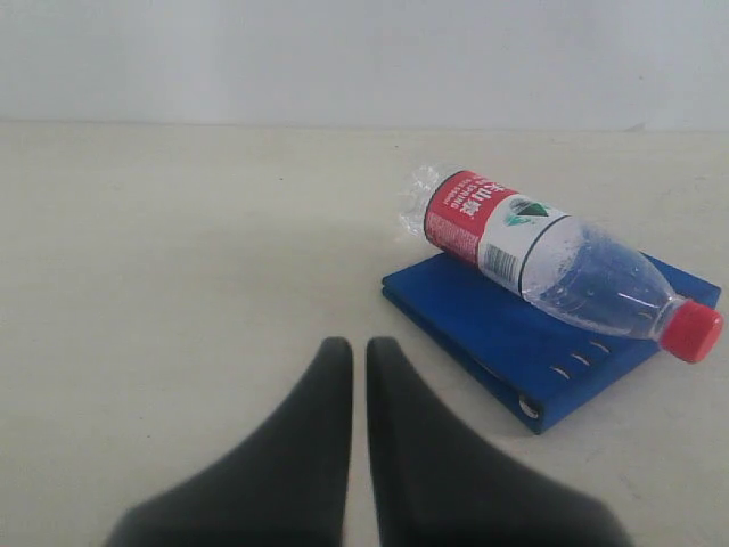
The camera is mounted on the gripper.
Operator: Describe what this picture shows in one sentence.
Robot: A clear plastic bottle with a red cap and a red and white label lies across a flat blue box-like object on a pale surface, with dark gripper fingers at the bottom edge.
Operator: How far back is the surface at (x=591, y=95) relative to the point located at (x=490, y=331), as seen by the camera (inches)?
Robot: 12.7 inches.
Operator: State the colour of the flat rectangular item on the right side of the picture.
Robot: Blue
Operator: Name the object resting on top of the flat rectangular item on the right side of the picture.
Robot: A plastic bottle
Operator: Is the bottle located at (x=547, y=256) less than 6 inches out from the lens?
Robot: Nope.
